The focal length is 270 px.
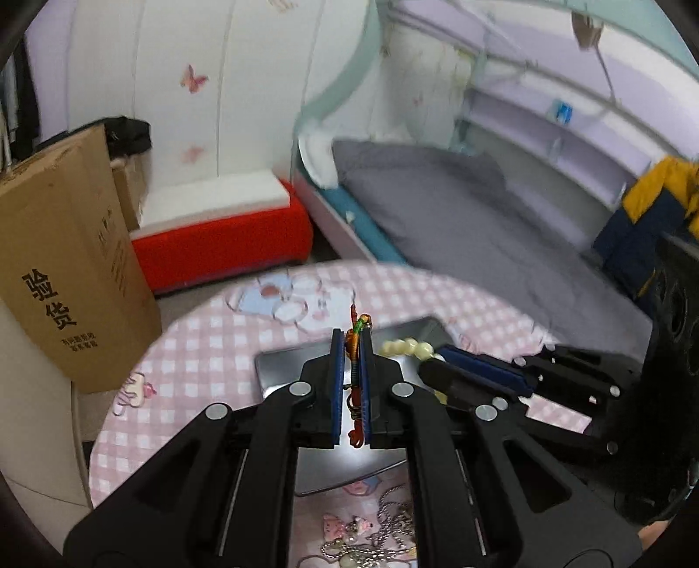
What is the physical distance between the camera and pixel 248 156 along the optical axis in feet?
3.735

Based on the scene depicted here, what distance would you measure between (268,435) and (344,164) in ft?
3.655

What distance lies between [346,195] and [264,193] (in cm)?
33.9

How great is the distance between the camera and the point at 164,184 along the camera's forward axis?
982 mm

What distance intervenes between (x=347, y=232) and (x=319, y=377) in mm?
868

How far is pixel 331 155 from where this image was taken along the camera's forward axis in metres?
1.132

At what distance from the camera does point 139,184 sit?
79.3 cm

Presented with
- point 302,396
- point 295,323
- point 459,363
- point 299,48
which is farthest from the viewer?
point 299,48

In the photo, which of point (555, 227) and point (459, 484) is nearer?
point (459, 484)

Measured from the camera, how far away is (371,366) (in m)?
0.093

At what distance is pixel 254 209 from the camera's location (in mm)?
1007

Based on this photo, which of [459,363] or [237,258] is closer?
[459,363]

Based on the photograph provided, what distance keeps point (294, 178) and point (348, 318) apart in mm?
1172

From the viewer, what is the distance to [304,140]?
1.156 metres

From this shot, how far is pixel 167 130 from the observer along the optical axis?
0.836 metres

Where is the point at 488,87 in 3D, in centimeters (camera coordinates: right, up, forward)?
(91.4, 121.8, 132.7)

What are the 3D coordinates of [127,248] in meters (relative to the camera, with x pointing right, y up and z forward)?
(-0.729, 0.068, 0.659)

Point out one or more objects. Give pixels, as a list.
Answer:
- red cord bracelet (354,393)
